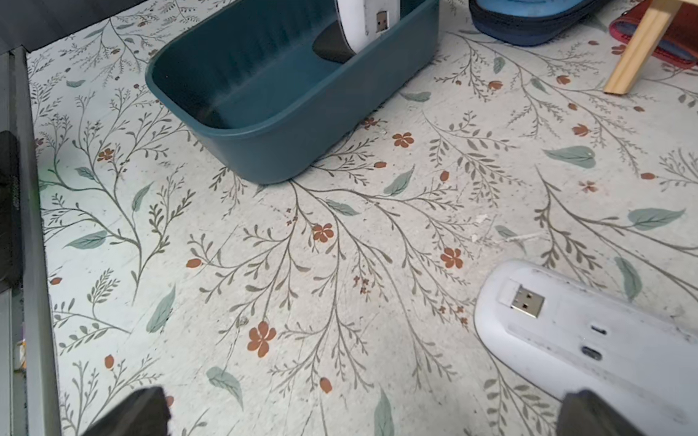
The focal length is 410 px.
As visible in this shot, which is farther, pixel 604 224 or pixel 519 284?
pixel 604 224

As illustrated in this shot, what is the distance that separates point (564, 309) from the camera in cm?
20.1

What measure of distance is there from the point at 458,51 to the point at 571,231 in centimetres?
19.5

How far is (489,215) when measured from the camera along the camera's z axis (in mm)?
266

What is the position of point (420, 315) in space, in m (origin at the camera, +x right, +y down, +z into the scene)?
(0.041, 0.051, 0.240)

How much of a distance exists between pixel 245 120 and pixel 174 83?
2.43 inches

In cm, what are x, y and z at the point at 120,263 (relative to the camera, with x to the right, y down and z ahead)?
(-16.2, 2.8, 30.7)

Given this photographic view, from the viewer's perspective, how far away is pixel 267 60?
0.397 m

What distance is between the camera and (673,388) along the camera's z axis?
17.3 cm

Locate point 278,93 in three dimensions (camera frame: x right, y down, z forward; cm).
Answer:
(-6.5, -10.8, 37.6)

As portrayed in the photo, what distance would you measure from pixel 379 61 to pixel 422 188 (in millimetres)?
93

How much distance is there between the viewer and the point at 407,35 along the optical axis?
303mm

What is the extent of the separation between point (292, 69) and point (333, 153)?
11.7 centimetres

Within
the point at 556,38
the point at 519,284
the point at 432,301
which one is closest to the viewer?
the point at 519,284

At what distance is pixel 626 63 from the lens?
279 millimetres

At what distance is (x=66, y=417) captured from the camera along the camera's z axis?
9.87 inches

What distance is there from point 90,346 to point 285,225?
13.7cm

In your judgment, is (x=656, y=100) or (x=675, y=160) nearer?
(x=675, y=160)

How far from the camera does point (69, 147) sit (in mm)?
400

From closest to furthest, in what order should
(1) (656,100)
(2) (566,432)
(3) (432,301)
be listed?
(2) (566,432)
(3) (432,301)
(1) (656,100)

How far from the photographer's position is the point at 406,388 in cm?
22.1

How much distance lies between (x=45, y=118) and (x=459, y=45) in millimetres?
427

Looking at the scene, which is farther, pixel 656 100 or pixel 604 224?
pixel 656 100
